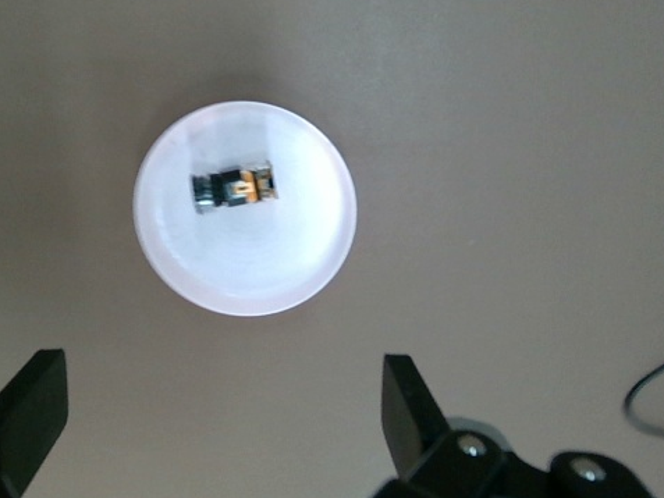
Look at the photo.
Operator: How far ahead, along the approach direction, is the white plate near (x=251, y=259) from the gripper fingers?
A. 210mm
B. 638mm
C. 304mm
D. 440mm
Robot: C
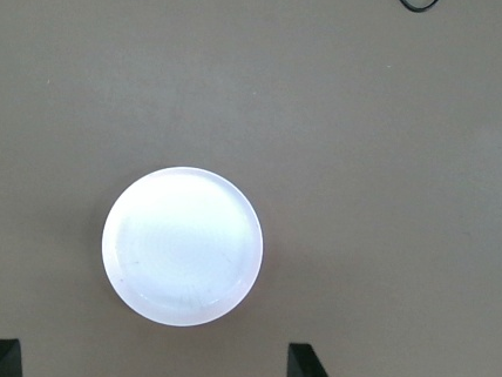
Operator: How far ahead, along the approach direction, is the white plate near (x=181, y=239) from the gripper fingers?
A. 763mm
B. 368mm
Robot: B
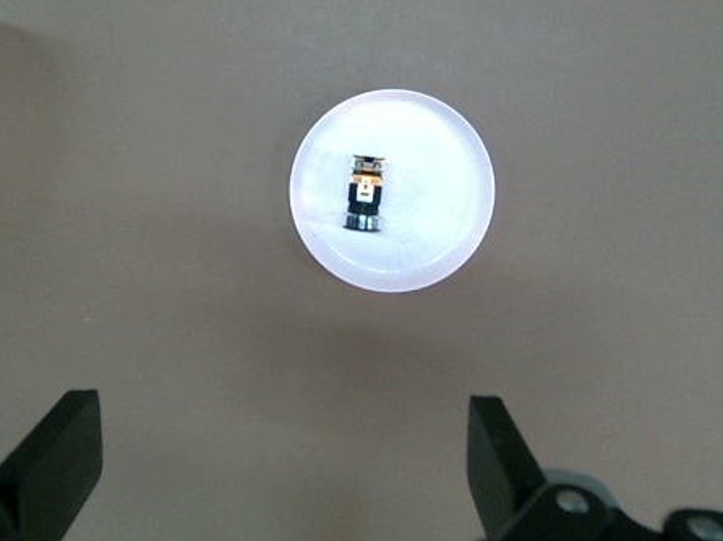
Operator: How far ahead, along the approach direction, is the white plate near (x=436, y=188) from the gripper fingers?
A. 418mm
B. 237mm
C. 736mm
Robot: A
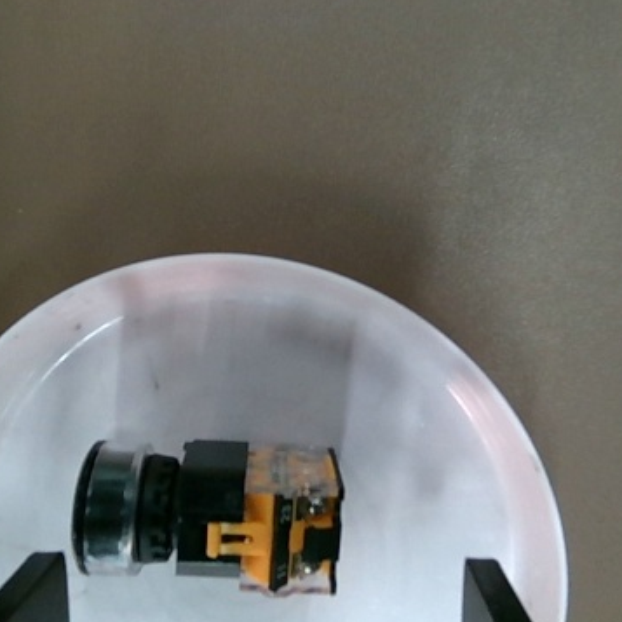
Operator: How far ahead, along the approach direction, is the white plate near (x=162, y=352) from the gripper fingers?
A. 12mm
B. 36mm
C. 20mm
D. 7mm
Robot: B
